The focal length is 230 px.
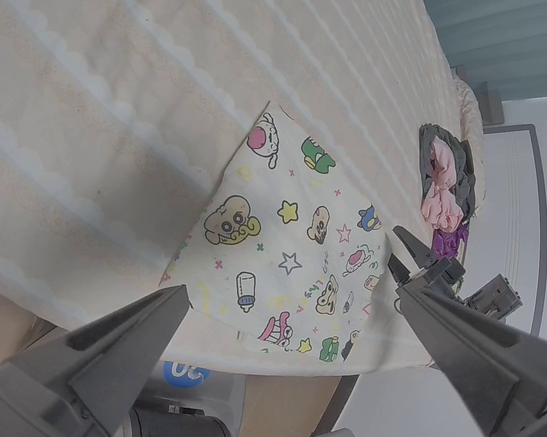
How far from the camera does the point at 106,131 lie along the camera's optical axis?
0.503ft

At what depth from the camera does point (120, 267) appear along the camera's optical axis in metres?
0.173

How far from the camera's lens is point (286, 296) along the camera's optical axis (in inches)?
9.54

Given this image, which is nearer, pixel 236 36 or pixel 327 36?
pixel 236 36

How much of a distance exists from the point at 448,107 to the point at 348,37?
773mm

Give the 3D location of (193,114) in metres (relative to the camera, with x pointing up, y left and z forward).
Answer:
(0.092, 0.075, 0.195)

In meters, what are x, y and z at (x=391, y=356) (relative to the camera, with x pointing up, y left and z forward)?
(-0.378, -0.302, 0.546)

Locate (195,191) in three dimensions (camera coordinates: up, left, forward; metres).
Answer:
(0.023, 0.070, 0.206)

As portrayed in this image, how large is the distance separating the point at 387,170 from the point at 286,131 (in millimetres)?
275

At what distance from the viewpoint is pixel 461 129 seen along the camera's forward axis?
901 millimetres

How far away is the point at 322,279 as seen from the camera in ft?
0.874

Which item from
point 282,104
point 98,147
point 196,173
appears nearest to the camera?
point 98,147

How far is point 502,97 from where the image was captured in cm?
109.5

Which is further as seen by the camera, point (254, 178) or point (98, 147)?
point (254, 178)

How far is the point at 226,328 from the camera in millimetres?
242

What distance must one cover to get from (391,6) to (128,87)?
721 millimetres

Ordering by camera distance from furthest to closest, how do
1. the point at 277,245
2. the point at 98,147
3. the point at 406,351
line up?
the point at 406,351
the point at 277,245
the point at 98,147

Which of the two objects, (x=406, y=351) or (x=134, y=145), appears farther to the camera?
(x=406, y=351)

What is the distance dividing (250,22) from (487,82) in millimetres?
1953

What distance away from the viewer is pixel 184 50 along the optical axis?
17.8cm

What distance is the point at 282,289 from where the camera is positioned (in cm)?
23.8

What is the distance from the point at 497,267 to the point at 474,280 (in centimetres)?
13.2

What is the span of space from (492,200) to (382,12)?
119.6cm
